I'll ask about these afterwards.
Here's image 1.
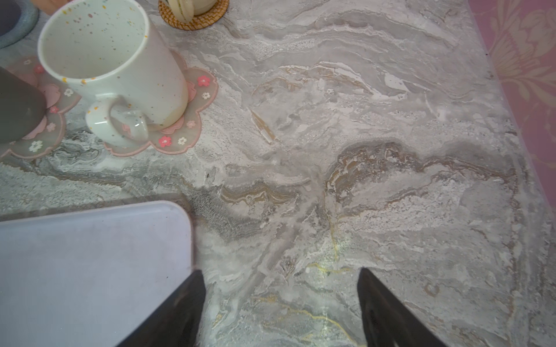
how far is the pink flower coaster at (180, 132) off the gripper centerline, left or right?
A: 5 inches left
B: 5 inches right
A

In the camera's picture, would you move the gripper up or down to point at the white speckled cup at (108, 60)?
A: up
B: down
A

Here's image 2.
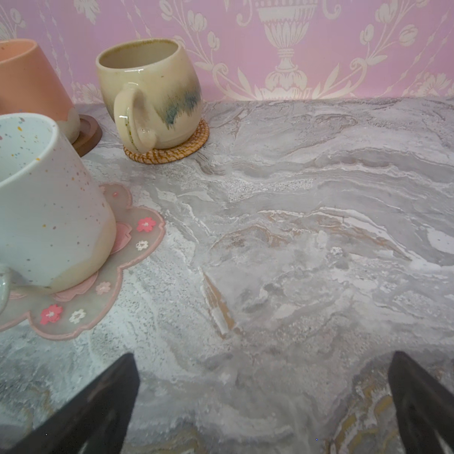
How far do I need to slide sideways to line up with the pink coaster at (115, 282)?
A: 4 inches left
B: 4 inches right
A

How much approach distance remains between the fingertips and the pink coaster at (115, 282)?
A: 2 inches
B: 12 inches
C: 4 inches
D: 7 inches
C

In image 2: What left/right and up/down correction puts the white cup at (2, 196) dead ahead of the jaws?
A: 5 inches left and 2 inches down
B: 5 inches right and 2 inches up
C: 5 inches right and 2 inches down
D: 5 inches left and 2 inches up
D

